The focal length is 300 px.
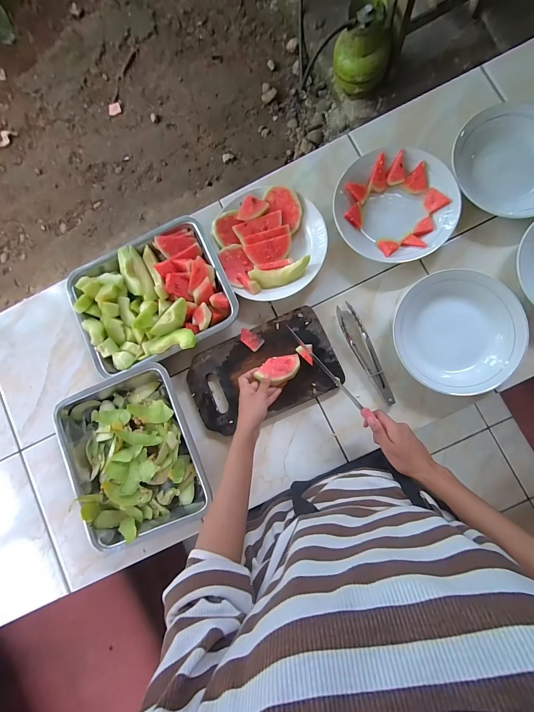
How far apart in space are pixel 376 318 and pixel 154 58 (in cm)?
210.0

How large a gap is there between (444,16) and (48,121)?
2.08 metres

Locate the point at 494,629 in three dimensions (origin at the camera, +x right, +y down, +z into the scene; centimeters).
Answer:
(13.7, 16.5, 16.5)

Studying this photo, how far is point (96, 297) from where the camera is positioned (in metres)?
0.59

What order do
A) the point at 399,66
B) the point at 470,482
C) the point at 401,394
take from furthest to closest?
the point at 399,66 → the point at 470,482 → the point at 401,394

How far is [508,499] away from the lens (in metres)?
1.11

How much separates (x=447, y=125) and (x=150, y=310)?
687 mm

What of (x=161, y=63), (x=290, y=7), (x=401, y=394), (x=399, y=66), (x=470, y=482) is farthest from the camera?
(x=161, y=63)

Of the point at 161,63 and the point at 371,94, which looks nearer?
the point at 371,94

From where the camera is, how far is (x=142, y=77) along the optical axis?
5.672 ft

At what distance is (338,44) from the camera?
4.435 ft

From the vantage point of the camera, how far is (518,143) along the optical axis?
0.55 m

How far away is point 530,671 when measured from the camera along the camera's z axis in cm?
14.8

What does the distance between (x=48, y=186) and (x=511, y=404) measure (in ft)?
8.35

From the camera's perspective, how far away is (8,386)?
64.2cm

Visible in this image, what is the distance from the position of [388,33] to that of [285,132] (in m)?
0.55

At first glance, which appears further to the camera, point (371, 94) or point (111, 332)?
point (371, 94)

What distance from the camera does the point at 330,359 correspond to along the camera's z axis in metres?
0.56

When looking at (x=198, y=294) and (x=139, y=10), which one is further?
(x=139, y=10)

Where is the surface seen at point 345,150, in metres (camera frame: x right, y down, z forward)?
(0.164, -0.421, 0.630)

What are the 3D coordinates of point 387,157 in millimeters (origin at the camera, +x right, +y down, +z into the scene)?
(230, -375, 576)

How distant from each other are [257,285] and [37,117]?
2.11 metres

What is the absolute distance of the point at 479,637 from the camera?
16.6 cm
